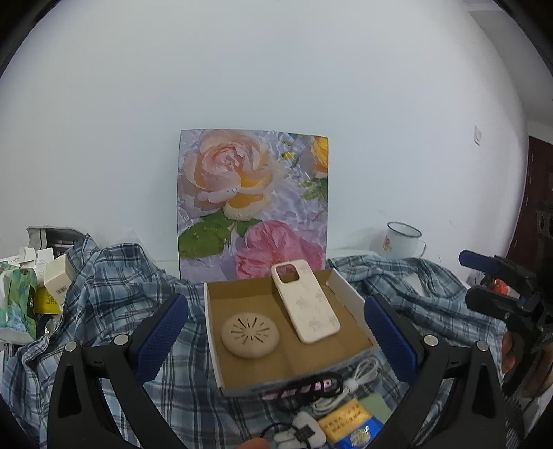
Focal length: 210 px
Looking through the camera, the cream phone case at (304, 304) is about 0.319 m away.
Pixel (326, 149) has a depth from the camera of 0.414 m.
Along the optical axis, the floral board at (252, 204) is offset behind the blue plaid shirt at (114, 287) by 0.131 m.
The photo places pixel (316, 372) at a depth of 0.206 m.
